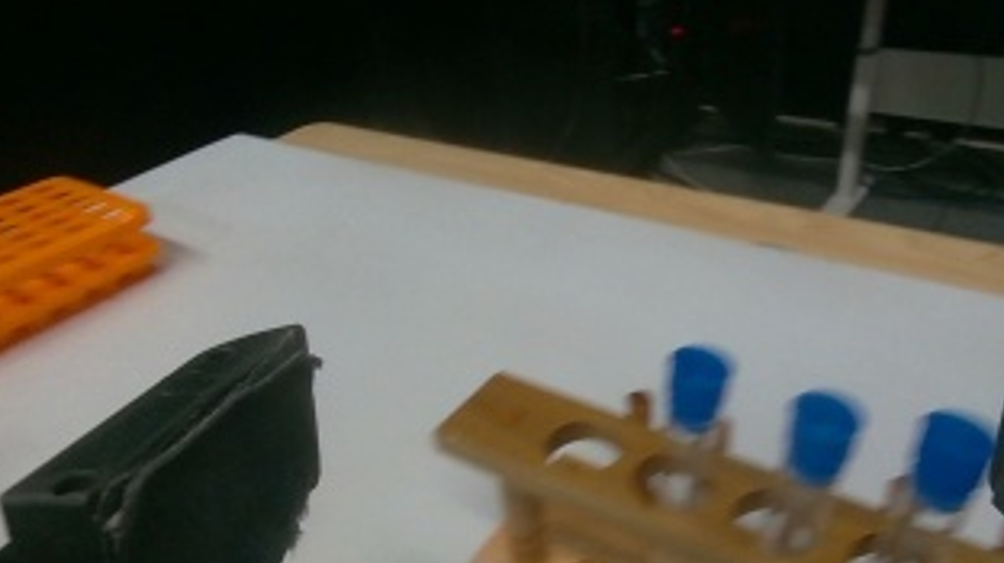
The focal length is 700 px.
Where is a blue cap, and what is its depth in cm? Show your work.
Location: (960, 442)
Endpoints: (940, 510), (963, 416)
Size in the image = √((963 - 940)² + (510 - 416)²) = 97 px
Physical size ≈ 2.1 cm
Distance from the camera = focal length × physical size / size in the image = 700 × 2.1 / 97 = 15.2 cm
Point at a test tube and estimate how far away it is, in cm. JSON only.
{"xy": [825, 419], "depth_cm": 15.9}
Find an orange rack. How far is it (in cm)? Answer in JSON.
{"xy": [17, 258], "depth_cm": 42.1}
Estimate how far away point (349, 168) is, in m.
0.620
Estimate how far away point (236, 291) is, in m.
0.464
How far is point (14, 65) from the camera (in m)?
1.053
